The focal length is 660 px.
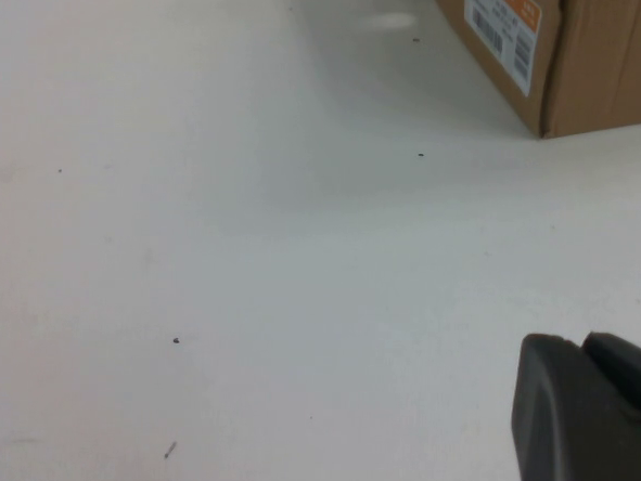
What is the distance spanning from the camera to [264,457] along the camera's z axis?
0.23 m

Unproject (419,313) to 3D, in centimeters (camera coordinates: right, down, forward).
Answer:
(4.2, 3.1, 27.7)

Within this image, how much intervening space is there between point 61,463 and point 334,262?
13.9 centimetres

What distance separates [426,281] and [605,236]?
3.39 inches

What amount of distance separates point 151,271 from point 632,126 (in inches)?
10.50

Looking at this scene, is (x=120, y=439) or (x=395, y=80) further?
(x=395, y=80)

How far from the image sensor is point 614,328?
0.864 ft

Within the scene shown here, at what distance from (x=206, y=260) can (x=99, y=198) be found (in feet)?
0.27

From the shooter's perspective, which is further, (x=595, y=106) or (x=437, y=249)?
(x=595, y=106)

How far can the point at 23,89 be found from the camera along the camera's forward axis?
45.4cm

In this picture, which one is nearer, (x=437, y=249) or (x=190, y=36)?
(x=437, y=249)

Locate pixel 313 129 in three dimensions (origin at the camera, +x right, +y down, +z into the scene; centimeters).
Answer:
(-0.4, -6.6, 38.9)

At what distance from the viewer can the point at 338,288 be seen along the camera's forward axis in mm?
292

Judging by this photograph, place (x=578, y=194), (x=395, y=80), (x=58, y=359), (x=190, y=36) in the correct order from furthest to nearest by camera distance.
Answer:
(x=190, y=36)
(x=395, y=80)
(x=578, y=194)
(x=58, y=359)

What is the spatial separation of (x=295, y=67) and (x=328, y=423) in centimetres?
27.7

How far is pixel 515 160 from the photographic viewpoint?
0.35 meters

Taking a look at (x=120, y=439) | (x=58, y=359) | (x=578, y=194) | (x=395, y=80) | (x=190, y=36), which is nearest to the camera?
(x=120, y=439)

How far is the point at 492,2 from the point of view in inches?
15.24

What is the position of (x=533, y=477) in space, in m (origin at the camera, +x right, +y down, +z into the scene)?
(0.021, 0.023, 0.065)

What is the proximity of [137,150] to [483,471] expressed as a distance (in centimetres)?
26.6

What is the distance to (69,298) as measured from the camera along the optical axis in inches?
11.83

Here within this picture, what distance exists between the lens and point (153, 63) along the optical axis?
0.47 m

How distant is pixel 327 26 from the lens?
1.608 ft
